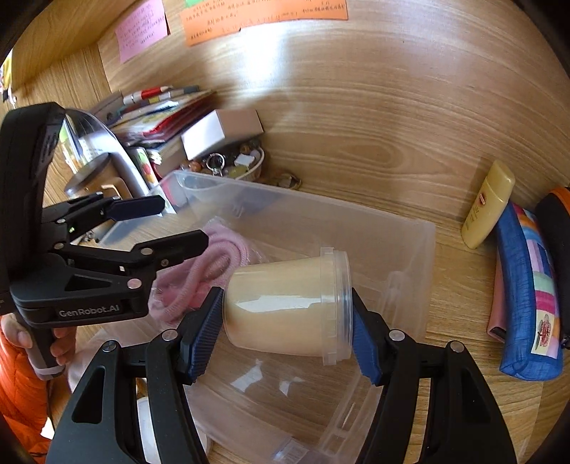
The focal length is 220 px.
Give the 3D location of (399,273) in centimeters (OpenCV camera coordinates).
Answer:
(9.9, 3.0, 16.4)

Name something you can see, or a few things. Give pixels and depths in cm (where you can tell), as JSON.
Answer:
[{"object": "wooden back wall", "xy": [356, 89], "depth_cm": 17.9}, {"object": "clear bin", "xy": [410, 250]}]

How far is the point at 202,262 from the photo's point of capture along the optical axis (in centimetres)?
19.2

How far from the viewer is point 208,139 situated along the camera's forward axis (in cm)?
21.2

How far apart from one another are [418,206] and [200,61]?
34.2cm

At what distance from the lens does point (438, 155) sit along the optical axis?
18.3cm

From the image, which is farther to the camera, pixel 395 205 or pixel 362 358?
pixel 395 205

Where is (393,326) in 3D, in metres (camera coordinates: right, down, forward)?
(0.089, 0.071, 0.150)

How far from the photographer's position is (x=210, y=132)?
0.207m

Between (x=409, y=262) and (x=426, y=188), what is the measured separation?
0.126 meters

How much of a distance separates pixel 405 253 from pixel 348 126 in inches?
5.92

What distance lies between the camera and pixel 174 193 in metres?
0.239

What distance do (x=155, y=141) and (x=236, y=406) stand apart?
0.959ft

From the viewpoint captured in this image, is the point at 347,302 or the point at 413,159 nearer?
the point at 347,302

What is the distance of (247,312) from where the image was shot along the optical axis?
107 millimetres

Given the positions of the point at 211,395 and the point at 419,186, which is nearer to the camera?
the point at 211,395

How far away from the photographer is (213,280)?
185mm

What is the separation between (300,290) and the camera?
103 mm
